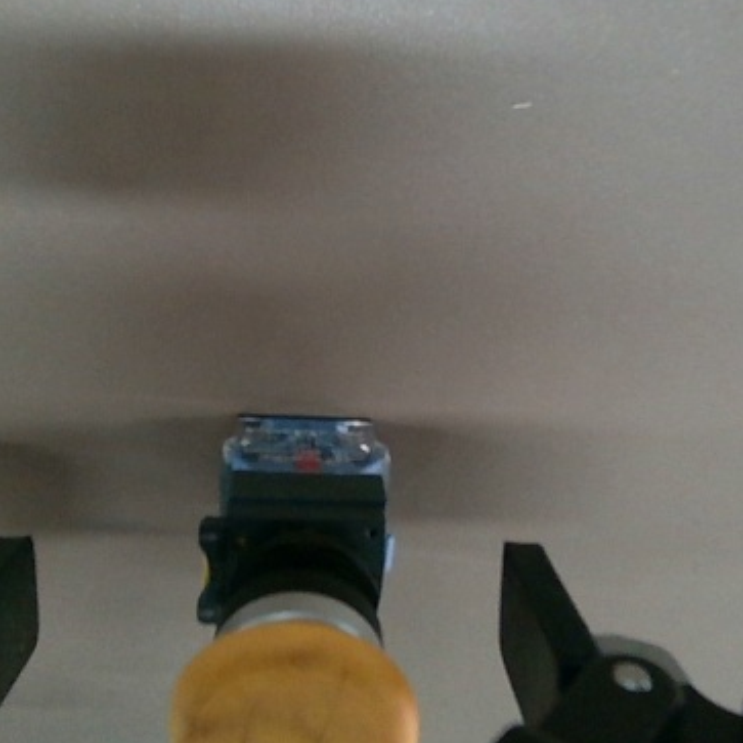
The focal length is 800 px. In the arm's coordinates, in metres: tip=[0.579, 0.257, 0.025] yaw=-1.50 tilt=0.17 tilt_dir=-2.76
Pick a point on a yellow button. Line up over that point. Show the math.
Yellow button: pixel (295, 684)
Where the gripper would land: (276, 486)
Offset right in the image ≈ 0.003 m
Offset up in the image ≈ 0.014 m (measured parallel to the ground, though from here the point appears below the landing spot)
Image right, in the arm's axes = (cos(yaw), sin(yaw)) = (cos(-1.50), sin(-1.50)) = (0.071, -0.997)
Image up, in the arm's axes = (-sin(yaw), cos(yaw)) = (0.997, 0.071)
Move = offset right × image right + offset up × image up = 0.003 × (0.071, -0.997) + 0.014 × (0.997, 0.071) = (0.014, -0.002) m
Goal = tip + move = (0.579, 0.257) + (0.014, -0.002) = (0.593, 0.255) m
Distance to move = √(0.014² + (-0.002)²) = 0.014 m
Already lined up (within 0.02 m)? 0.014 < 0.02, so yes
